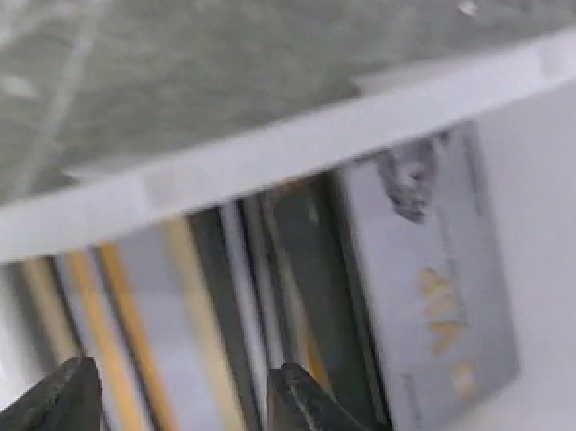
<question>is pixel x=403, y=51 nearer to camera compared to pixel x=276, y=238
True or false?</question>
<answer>false</answer>
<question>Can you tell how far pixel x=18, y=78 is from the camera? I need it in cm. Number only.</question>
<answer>20.1</answer>
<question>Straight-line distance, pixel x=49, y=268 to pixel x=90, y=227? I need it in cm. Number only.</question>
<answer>6.1</answer>
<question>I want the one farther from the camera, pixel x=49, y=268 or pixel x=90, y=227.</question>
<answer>pixel x=49, y=268</answer>
